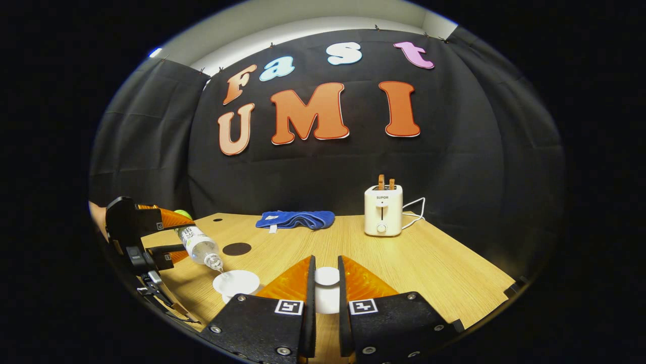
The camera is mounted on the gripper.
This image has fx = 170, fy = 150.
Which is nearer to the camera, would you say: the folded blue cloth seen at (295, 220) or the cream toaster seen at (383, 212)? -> cream toaster
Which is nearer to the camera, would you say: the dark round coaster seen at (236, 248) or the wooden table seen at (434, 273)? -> wooden table
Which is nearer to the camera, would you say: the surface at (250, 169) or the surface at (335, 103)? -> surface at (335, 103)
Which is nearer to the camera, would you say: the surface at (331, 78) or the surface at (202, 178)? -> surface at (331, 78)
